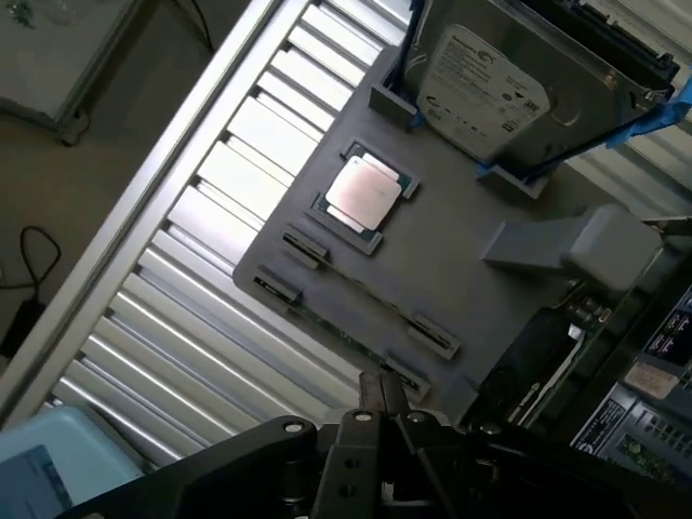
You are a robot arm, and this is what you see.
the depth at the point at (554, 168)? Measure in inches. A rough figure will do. ~10 inches
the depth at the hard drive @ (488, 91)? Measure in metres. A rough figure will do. ~0.21 metres
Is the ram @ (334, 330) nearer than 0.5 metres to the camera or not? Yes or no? yes
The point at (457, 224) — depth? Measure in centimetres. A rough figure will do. ~31 centimetres
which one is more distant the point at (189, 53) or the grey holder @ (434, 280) the point at (189, 53)
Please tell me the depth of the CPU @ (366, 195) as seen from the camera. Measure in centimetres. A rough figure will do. ~29 centimetres
